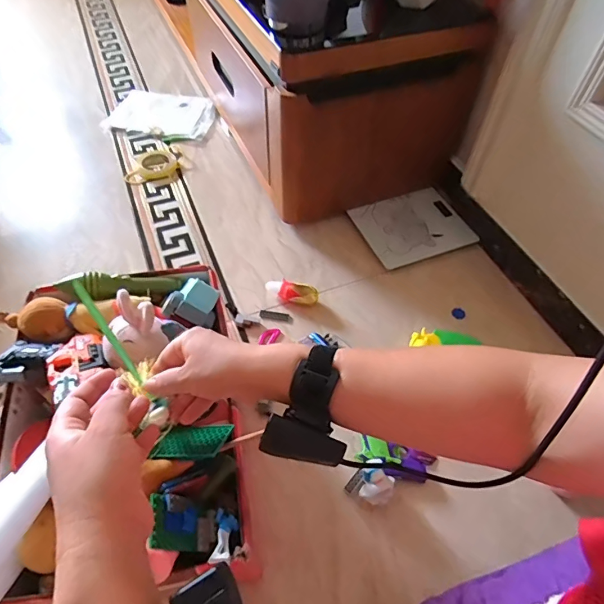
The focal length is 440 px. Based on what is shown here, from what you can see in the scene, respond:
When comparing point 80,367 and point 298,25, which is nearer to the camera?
point 80,367

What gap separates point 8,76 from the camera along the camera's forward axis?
1772 millimetres

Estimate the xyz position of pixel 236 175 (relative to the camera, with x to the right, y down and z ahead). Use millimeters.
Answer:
(-187, -360, 1258)

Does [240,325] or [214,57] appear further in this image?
[214,57]

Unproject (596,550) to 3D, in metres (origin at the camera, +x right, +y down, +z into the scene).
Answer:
(0.235, 0.198, 0.352)

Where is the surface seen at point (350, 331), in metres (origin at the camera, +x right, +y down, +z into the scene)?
(0.102, 0.062, 0.927)

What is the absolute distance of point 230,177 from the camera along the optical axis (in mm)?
1244

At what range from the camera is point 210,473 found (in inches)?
19.10

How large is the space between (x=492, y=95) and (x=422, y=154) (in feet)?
0.813

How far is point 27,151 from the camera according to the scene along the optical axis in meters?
1.770

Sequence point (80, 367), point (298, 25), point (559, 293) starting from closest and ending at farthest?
point (80, 367) < point (298, 25) < point (559, 293)

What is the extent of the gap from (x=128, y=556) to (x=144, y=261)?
32.34 inches

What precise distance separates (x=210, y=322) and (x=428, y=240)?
0.646 m

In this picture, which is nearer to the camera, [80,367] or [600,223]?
[80,367]

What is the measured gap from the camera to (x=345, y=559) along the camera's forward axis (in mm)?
670

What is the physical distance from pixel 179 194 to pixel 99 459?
0.985 metres

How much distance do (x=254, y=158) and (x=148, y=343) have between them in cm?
77.7

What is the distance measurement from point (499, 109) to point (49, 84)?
1.669 meters

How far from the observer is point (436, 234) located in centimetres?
106.5

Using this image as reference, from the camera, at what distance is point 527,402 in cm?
31.2

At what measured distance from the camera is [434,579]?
66.7cm

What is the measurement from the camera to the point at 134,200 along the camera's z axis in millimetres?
1148

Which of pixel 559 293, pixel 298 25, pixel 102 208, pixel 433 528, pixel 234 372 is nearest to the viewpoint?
pixel 234 372
